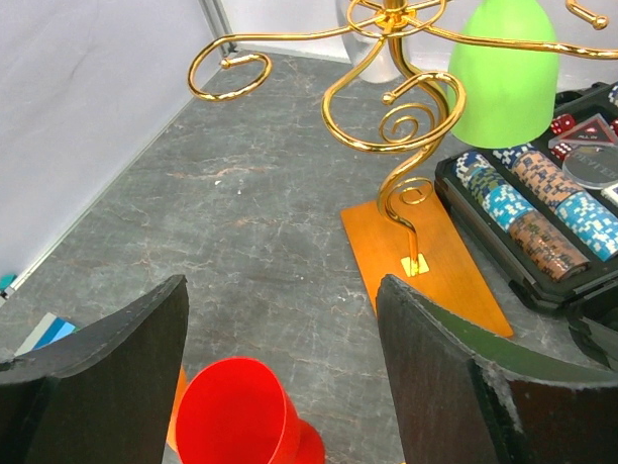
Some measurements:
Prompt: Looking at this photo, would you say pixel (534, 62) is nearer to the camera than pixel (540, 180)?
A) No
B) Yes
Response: B) Yes

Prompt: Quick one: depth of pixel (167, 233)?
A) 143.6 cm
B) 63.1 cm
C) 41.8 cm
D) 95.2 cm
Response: B) 63.1 cm

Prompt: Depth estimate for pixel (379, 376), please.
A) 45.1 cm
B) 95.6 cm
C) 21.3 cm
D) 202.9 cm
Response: A) 45.1 cm

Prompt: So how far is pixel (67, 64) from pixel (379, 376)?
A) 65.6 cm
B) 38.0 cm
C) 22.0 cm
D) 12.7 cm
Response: A) 65.6 cm

